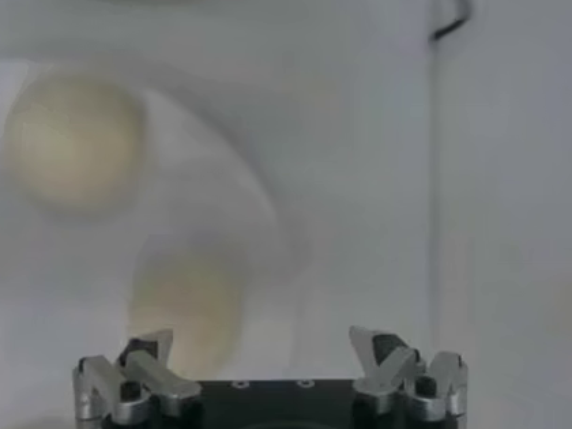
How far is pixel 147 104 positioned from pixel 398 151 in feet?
0.797

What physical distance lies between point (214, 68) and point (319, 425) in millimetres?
303

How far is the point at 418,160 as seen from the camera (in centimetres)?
45.7

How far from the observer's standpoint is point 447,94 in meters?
0.434

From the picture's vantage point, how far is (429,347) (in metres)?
0.422

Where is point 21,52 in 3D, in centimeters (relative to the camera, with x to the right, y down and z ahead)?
(-18.1, -11.1, 29.3)

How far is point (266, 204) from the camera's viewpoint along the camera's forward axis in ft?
1.213

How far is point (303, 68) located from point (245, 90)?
64 millimetres

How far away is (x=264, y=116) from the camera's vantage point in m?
0.387

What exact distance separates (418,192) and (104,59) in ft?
1.008

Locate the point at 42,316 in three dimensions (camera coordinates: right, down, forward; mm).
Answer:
(-159, 66, 275)

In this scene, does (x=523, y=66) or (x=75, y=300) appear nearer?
(x=75, y=300)

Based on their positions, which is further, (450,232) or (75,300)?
(450,232)

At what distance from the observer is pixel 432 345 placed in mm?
420

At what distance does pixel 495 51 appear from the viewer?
0.397 m

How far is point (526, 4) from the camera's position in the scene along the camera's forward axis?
0.377 m

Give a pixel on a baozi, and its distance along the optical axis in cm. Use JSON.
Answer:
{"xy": [76, 140], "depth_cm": 29.5}

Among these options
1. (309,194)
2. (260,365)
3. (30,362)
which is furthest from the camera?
(309,194)
